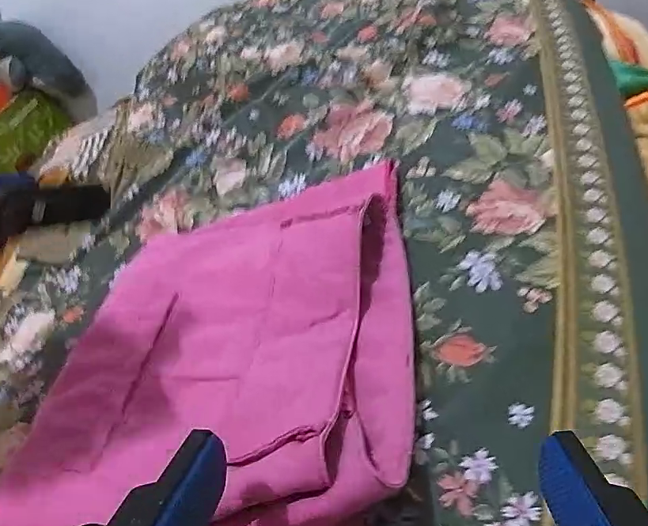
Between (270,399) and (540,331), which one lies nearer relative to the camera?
(270,399)

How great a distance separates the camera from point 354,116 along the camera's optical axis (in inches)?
15.30

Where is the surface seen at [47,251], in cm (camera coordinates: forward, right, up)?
(56.4, -36.0, 2.4)

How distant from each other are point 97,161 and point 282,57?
333 millimetres

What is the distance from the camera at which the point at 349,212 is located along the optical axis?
9.87 inches

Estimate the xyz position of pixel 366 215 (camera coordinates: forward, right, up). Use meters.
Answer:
(0.254, 0.022, 0.025)

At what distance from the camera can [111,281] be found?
34.3 centimetres

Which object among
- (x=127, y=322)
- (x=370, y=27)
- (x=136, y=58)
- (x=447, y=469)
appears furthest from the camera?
(x=136, y=58)

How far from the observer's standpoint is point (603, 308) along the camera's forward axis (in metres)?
0.202

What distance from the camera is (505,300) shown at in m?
0.218

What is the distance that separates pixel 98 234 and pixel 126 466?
302 millimetres

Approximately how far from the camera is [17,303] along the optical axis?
1.603 ft

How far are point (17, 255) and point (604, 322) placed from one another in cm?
65.7

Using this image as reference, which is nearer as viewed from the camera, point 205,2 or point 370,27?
point 370,27

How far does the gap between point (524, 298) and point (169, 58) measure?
0.764m

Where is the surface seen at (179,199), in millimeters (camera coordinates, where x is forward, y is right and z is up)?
(382, -117, 52)

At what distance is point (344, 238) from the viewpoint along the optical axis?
0.237m

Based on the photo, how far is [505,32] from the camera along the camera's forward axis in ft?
1.444

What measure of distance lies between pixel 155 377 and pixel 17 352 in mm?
187

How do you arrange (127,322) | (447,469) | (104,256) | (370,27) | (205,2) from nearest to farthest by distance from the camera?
(447,469) → (127,322) → (104,256) → (370,27) → (205,2)

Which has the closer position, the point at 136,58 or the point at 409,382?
the point at 409,382

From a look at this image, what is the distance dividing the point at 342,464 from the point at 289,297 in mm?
96

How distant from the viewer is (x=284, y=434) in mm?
153
